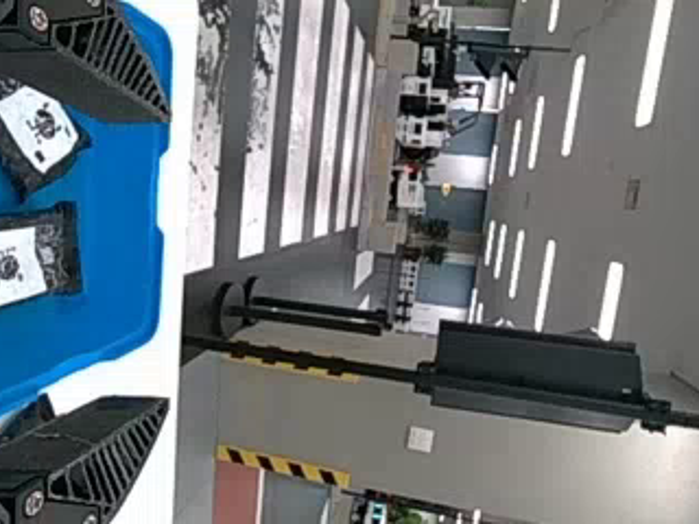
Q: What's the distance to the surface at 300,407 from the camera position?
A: about 2.63 metres
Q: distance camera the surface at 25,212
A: about 0.38 metres
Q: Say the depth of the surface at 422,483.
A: about 2.55 metres
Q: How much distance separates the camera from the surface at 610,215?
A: about 4.47 metres
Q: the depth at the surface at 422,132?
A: about 9.30 metres
